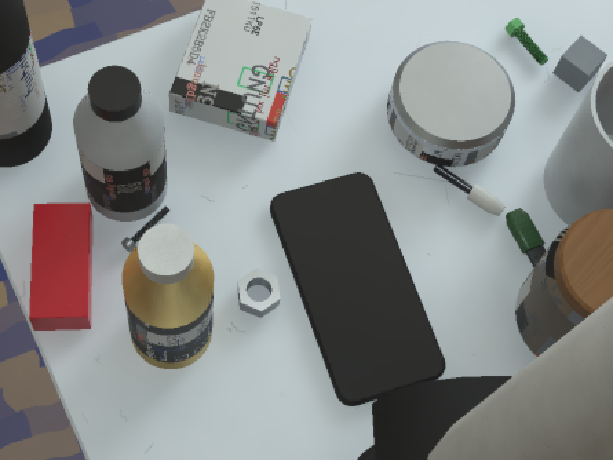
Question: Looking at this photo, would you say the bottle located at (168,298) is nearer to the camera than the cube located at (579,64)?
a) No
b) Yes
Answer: b) Yes

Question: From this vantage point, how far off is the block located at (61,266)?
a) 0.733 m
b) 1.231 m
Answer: a) 0.733 m

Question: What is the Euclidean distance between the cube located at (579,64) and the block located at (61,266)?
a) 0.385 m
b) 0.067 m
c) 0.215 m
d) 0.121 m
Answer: a) 0.385 m

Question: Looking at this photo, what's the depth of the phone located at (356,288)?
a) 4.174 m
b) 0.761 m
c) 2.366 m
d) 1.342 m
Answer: b) 0.761 m

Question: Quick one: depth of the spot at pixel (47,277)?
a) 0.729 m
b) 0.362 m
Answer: a) 0.729 m

